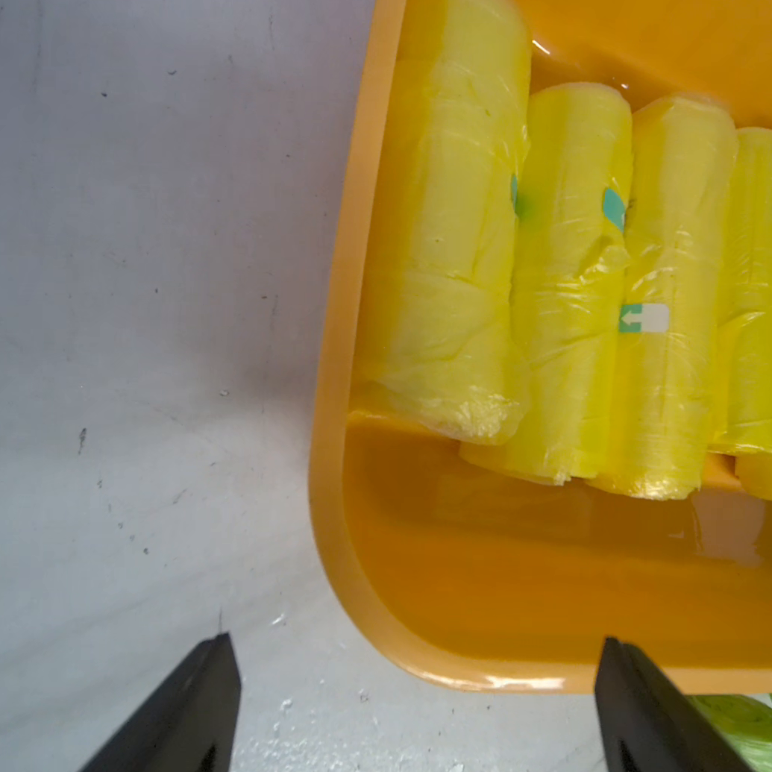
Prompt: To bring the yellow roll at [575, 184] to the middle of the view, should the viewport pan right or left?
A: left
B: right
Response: B

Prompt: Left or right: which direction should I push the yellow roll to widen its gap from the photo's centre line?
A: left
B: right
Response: B

